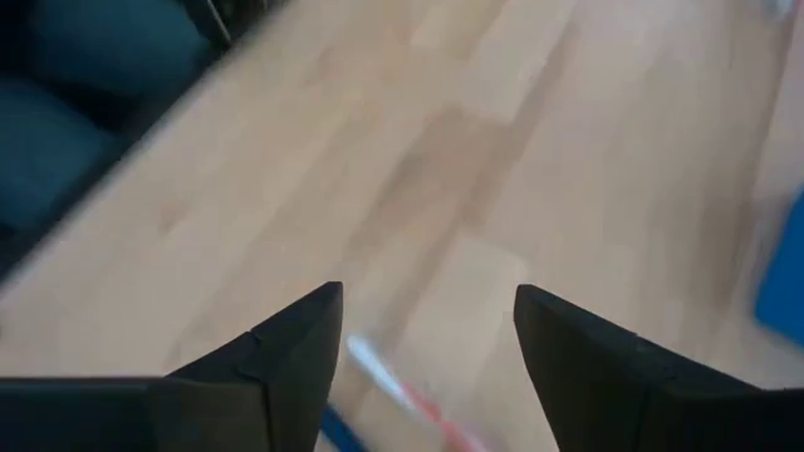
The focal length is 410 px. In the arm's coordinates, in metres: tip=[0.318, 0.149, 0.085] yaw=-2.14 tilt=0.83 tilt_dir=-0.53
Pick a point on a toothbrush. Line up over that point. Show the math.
Toothbrush: pixel (406, 389)
Going straight down, the gripper lands at: (429, 357)
Offset right in the image ≈ -0.011 m
Offset up in the image ≈ -0.014 m
Image right, in the arm's axes = (cos(yaw), sin(yaw)) = (cos(-2.14), sin(-2.14)) = (-0.539, -0.842)
Image up, in the arm's axes = (-sin(yaw), cos(yaw)) = (0.842, -0.539)
Move = offset right * image right + offset up * image up = -0.011 * (-0.539, -0.842) + (-0.014) * (0.842, -0.539) = (-0.006, 0.017) m
New position = tip + move = (0.318, 0.149) + (-0.006, 0.017) = (0.312, 0.166) m
Length of the move = sqrt((-0.006)^2 + 0.017^2) = 0.018 m
Lined up before moving (within 0.02 m)? 0.018 < 0.02, so yes
